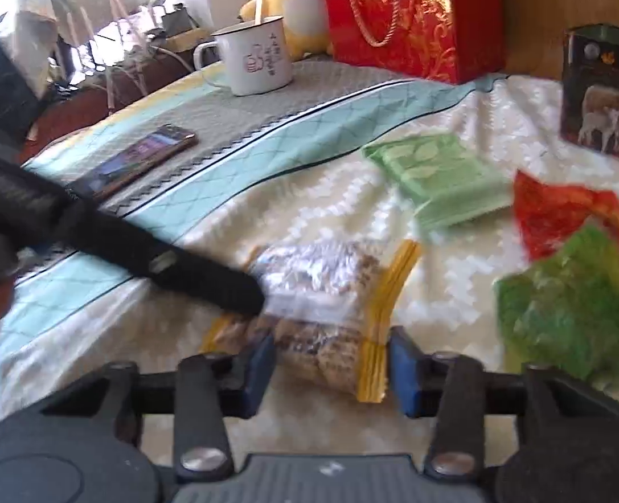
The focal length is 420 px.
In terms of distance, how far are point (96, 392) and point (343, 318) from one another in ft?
0.26

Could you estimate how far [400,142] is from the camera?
0.25 m

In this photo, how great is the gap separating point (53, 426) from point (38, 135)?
77.9 centimetres

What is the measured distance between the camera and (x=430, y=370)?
9.4 centimetres

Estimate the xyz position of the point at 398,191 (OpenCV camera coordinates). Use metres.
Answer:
(0.052, -0.035, 0.245)

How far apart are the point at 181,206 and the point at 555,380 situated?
0.874 ft

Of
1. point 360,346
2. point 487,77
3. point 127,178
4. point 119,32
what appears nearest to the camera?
point 360,346

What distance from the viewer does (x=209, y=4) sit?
713 millimetres

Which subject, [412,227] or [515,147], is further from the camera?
[515,147]

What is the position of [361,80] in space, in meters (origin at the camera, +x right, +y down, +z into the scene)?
(0.055, -0.184, 0.430)

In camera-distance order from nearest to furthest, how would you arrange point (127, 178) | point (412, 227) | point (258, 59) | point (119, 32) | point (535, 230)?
point (535, 230)
point (412, 227)
point (127, 178)
point (258, 59)
point (119, 32)

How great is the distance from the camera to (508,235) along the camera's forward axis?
0.20 m

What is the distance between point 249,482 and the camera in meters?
0.05

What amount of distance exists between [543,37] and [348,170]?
30.4cm

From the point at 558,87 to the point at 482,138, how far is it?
0.14 metres

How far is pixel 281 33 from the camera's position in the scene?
0.45 m

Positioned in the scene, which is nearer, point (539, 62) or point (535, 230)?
point (535, 230)

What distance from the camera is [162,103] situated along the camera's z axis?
53.3cm

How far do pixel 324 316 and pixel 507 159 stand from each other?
190mm

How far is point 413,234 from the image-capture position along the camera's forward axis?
212 millimetres

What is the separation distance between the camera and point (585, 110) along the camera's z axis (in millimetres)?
237

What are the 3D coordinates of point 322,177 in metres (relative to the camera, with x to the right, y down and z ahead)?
(0.009, -0.050, 0.285)

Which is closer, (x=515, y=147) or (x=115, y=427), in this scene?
(x=115, y=427)
